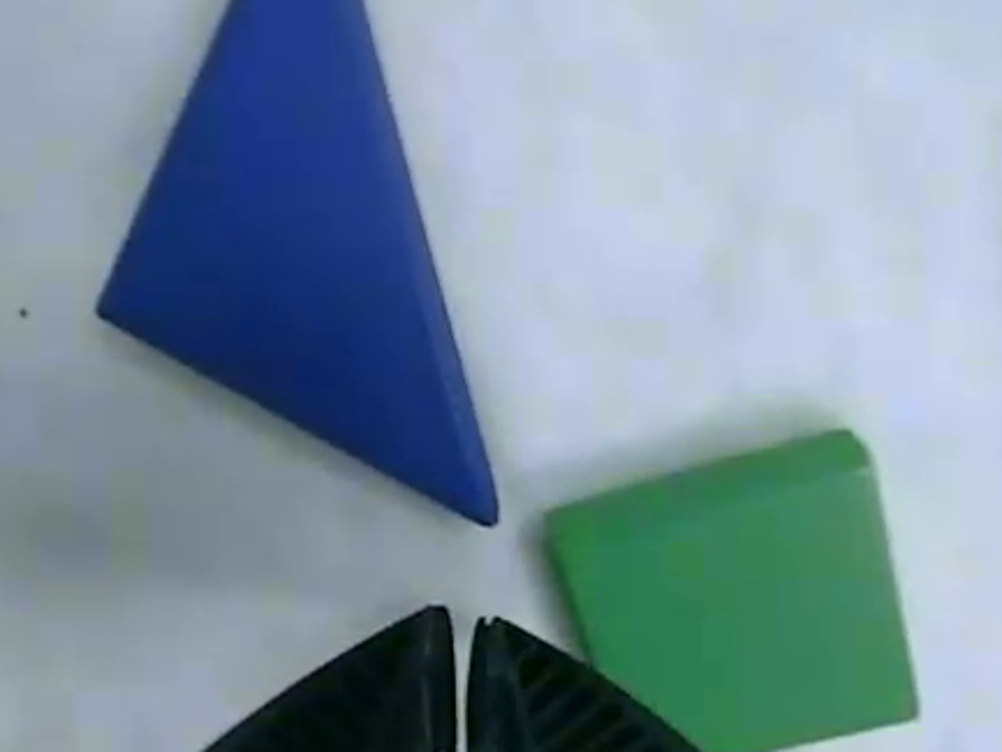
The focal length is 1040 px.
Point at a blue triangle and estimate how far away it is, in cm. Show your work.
Pixel: (299, 253)
Opposite edges: (98, 312), (421, 223)
Size in the image = √((421 − 98)² + (312 − 223)²) = 335 px
Actual size ≈ 3.5 cm
Distance = focal length × actual size / size in the image = 1040 × 3.5 / 335 = 10.9 cm
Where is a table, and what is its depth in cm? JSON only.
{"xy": [945, 158], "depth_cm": 10.3}
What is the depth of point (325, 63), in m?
0.096
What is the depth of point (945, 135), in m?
0.102
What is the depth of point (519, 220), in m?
0.108
